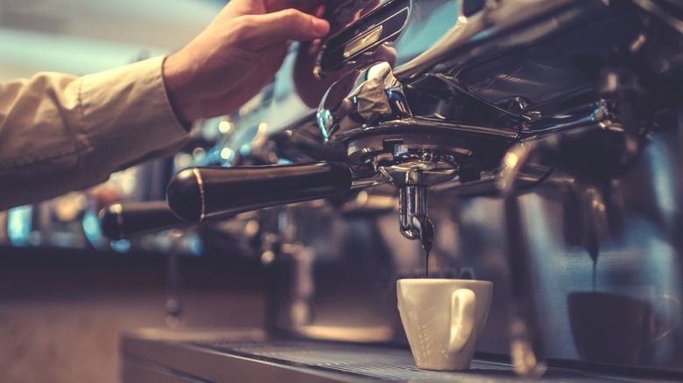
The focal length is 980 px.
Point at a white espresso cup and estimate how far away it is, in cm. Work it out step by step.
Pixel: (443, 319)
Endpoints: (440, 370), (445, 279)
Size in pixels = sqrt((445 - 440)**2 + (370 - 279)**2) = 91 px
Actual size ~ 6.1 cm
Depth = focal length * actual size / size in pixels = 980 * 6.1 / 91 = 65.7 cm
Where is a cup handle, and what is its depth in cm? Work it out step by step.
Pixel: (461, 318)
Endpoints: (457, 351), (466, 288)
Size in pixels = sqrt((466 - 457)**2 + (351 - 288)**2) = 64 px
Actual size ~ 4.2 cm
Depth = focal length * actual size / size in pixels = 980 * 4.2 / 64 = 64.3 cm
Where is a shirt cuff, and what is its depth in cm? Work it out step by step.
Pixel: (129, 114)
Endpoints: (118, 67), (139, 160)
Size in pixels = sqrt((139 - 118)**2 + (160 - 67)**2) = 95 px
Actual size ~ 8.3 cm
Depth = focal length * actual size / size in pixels = 980 * 8.3 / 95 = 85.6 cm
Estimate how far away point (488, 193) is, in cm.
83.9
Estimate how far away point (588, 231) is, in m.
0.735
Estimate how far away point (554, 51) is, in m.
0.600
